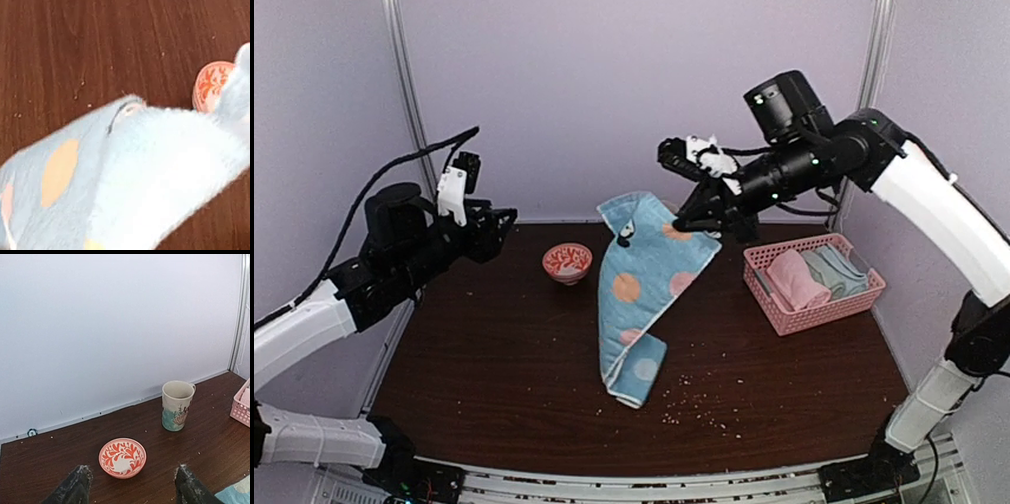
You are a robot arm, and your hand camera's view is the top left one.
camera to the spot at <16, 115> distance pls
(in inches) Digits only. 18.8
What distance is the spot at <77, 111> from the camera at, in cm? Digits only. 50.5
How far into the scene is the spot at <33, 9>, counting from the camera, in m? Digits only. 0.548
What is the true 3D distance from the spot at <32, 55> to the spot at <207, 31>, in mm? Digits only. 300
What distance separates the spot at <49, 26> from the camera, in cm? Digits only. 54.4
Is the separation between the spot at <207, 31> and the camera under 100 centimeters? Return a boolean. true
